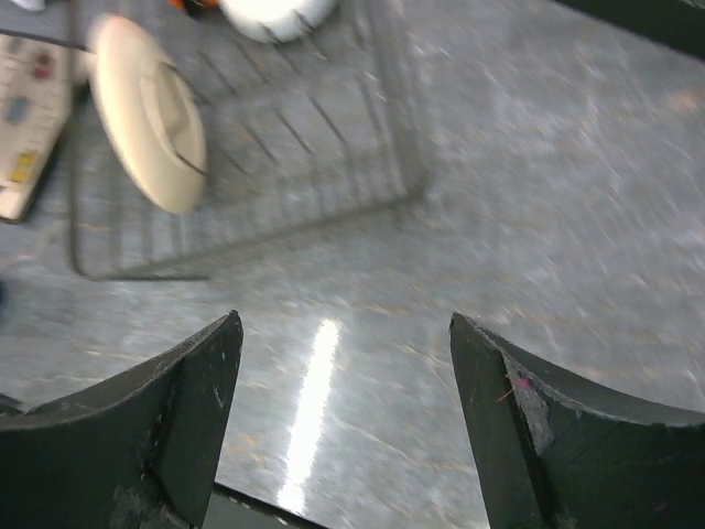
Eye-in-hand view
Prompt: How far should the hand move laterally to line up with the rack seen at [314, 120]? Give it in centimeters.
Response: left: 2.9 centimeters

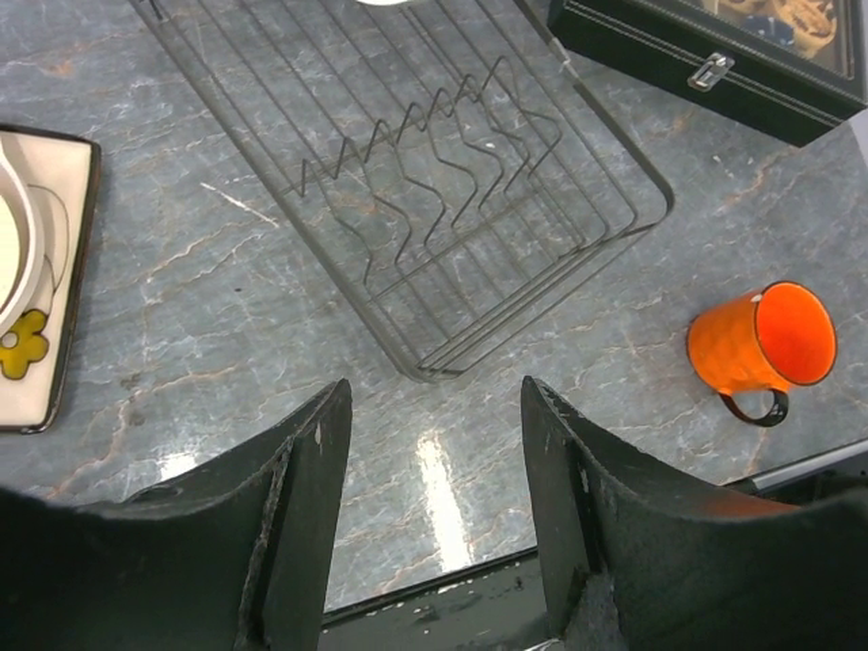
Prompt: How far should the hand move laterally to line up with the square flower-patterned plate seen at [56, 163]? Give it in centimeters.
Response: left: 27.1 centimeters

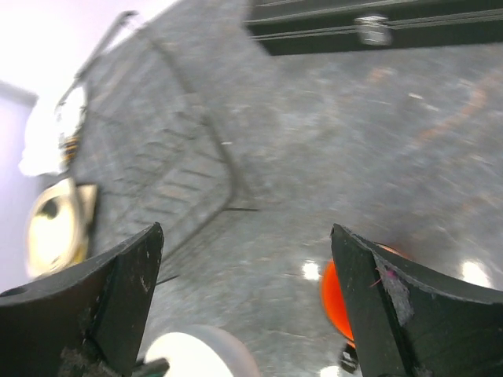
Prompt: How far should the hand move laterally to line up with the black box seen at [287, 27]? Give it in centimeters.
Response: right: 5.1 centimeters

